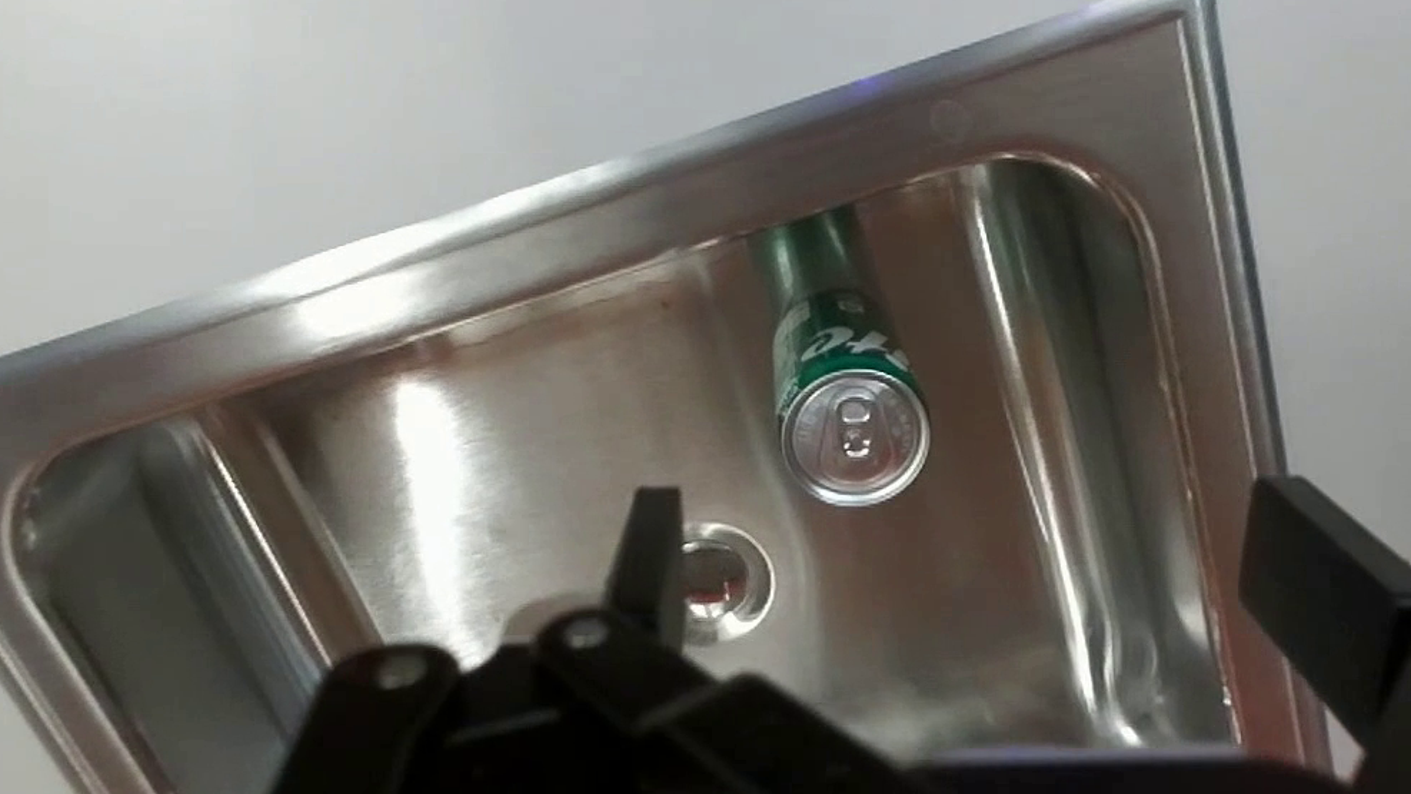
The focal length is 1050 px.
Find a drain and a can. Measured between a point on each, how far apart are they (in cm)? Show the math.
Drain: at (722, 557), depth ≈ 50.0 cm
Can: at (849, 397), depth ≈ 38.8 cm
Difference in the image plane ≈ 9.0 cm
Depth difference = 50.0 - 38.8 = 11.2 cm
Total distance = √(difference in the image plane² + depth difference²) = √(9.0² + 11.2²) = 14.4 cm
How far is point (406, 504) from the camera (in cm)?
48.5
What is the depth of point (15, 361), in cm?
33.9
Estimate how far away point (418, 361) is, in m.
0.462
